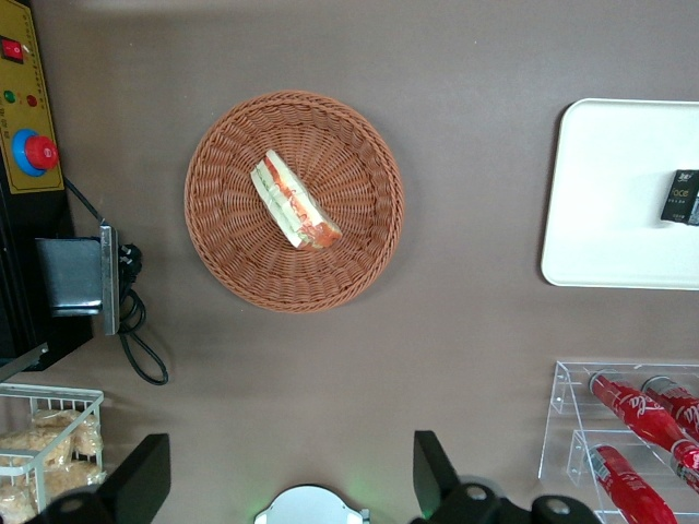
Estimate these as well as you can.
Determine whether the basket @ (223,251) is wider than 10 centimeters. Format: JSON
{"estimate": true}
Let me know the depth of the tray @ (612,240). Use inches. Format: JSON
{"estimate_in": 24.6}
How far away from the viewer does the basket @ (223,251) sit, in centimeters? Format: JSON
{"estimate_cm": 60.2}
